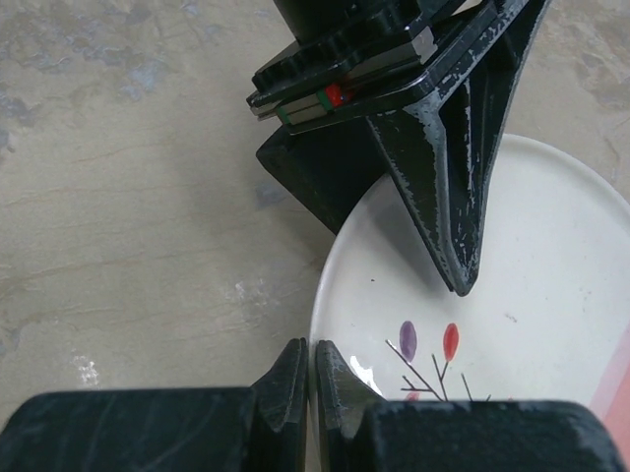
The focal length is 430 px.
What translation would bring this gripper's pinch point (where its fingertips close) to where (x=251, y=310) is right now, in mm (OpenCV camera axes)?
(-32, 0, 72)

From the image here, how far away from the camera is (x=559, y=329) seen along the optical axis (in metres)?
0.190

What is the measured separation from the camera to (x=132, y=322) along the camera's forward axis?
0.694 ft

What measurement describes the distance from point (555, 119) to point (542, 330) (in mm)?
155

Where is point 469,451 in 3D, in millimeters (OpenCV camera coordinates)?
(11, 16, 30)

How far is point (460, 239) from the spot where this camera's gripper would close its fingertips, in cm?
6.6

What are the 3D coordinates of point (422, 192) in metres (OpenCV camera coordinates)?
(0.034, -0.014, 0.136)

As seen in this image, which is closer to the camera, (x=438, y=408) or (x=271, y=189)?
(x=438, y=408)

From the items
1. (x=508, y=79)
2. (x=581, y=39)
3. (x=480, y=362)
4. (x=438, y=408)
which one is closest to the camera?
(x=438, y=408)

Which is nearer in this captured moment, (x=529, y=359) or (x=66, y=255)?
(x=529, y=359)

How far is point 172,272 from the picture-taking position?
0.726ft

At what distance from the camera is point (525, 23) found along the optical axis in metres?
0.149

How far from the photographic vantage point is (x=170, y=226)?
230 millimetres

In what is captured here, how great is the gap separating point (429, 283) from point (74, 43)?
0.260m

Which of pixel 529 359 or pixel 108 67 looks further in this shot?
pixel 108 67

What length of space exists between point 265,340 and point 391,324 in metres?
0.075

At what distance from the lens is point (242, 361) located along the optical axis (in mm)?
208

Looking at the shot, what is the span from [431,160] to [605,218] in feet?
0.462

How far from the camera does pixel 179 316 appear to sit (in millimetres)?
214

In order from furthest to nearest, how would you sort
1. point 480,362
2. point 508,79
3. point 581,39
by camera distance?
1. point 581,39
2. point 480,362
3. point 508,79

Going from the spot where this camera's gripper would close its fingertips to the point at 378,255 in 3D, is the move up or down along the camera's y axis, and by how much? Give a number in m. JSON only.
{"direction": "up", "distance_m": 0.030}

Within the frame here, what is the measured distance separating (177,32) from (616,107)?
293mm

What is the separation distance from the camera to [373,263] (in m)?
0.169

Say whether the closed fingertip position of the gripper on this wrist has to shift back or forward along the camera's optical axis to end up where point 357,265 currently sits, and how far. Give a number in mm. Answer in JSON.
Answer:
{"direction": "forward", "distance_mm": 20}

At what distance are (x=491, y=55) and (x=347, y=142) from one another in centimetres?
6.1

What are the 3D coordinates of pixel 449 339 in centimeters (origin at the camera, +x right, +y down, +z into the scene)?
(5.4, 4.2, 17.1)

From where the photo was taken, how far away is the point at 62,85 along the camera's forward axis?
0.257 metres
